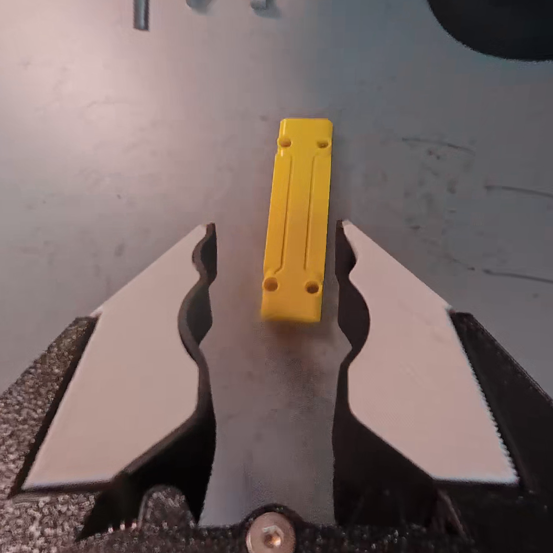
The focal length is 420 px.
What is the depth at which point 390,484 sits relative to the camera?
0.069 m

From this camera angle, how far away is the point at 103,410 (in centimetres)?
7.3

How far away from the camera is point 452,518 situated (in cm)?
6.0

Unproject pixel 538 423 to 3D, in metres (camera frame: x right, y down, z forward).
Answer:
(0.044, 0.025, 0.071)

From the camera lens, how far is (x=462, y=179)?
17.8 centimetres

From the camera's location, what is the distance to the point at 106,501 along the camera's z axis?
2.41 inches

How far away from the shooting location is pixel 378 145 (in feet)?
0.613

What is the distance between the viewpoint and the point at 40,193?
0.646 ft

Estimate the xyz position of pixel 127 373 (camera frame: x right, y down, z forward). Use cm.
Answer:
(-2.8, 1.8, 8.0)

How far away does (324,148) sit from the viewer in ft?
0.591

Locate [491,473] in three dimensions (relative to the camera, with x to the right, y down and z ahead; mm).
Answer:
(32, 30, 63)

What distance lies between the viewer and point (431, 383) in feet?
0.256
